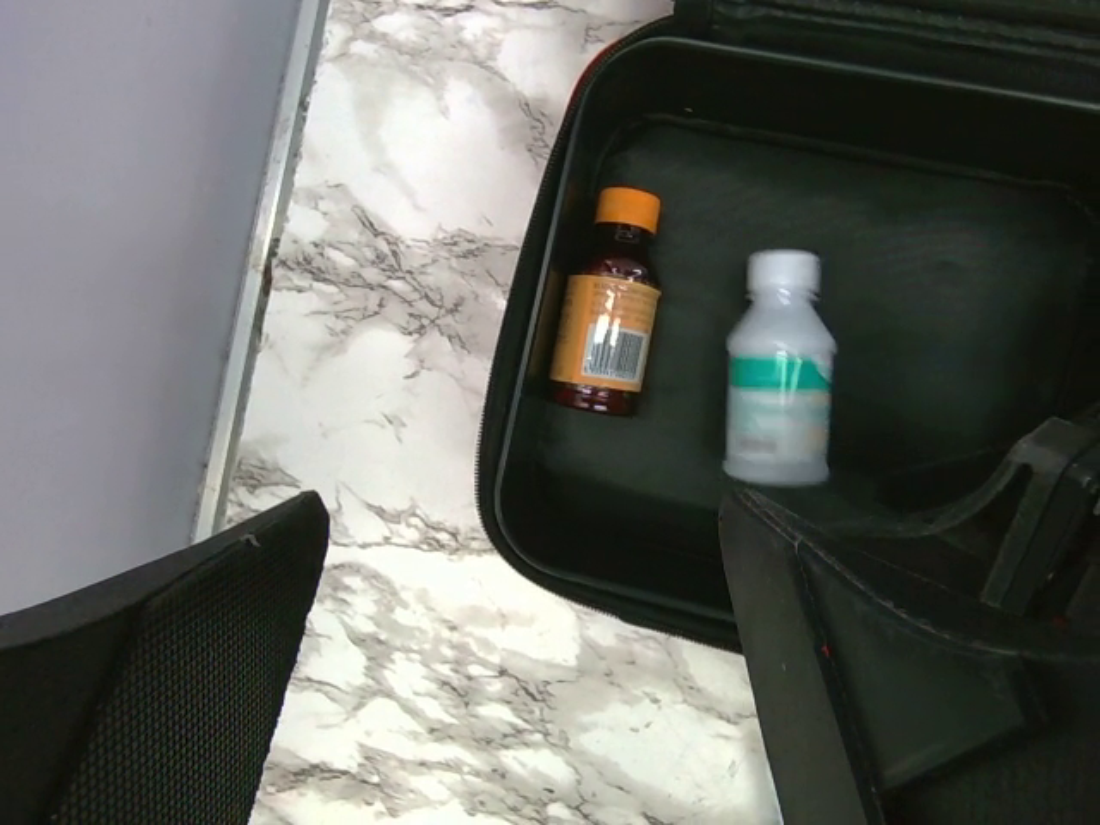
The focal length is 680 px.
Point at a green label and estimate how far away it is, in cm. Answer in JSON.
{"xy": [784, 373], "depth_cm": 28.6}
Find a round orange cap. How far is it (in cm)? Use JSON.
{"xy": [624, 205], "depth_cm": 30.0}
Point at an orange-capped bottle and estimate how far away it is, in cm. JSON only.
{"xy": [609, 310], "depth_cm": 29.6}
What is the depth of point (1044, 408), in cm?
31.5
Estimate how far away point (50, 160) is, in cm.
27.0
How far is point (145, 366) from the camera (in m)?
0.347
